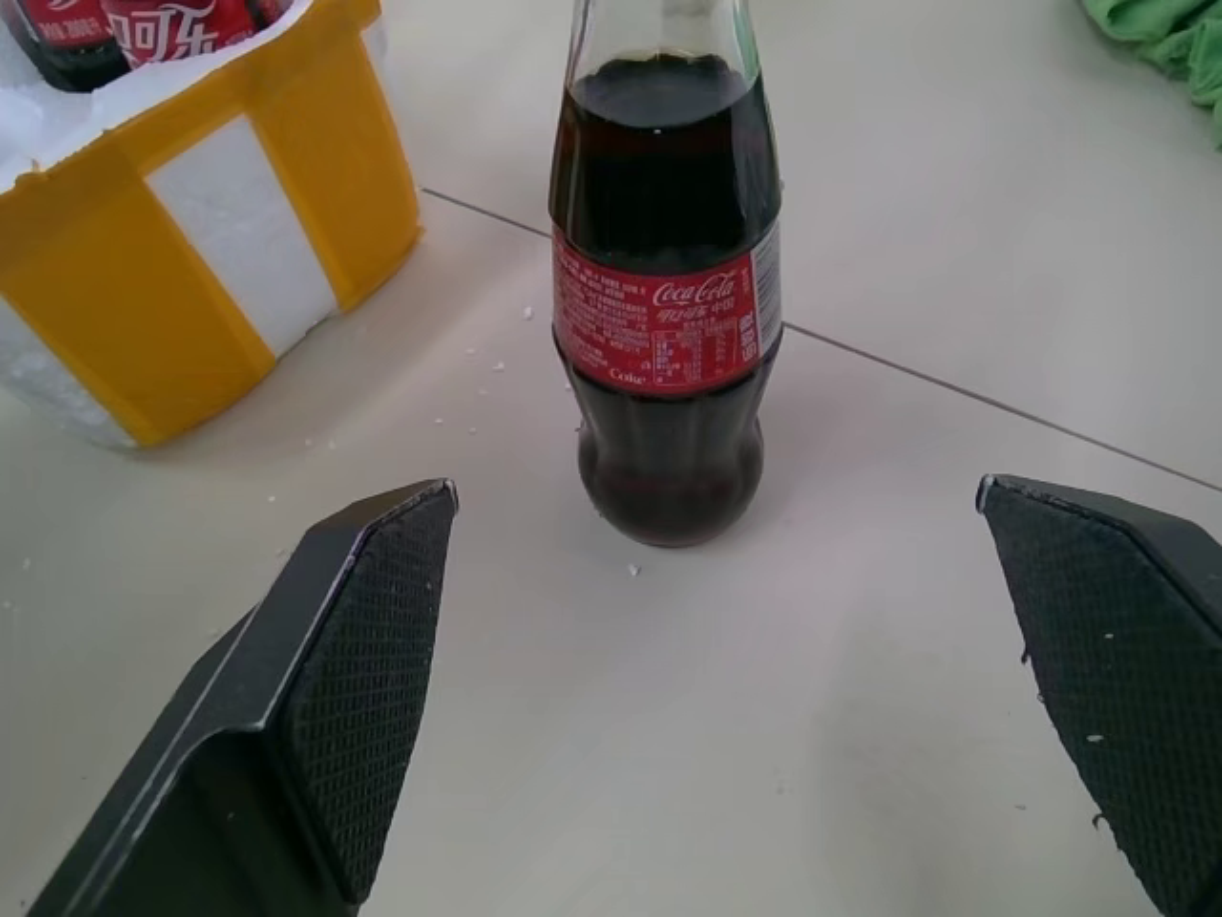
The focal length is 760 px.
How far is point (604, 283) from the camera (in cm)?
15.4
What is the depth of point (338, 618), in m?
0.066
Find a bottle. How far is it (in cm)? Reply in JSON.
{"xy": [663, 201], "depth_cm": 14.1}
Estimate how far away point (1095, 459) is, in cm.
24.4
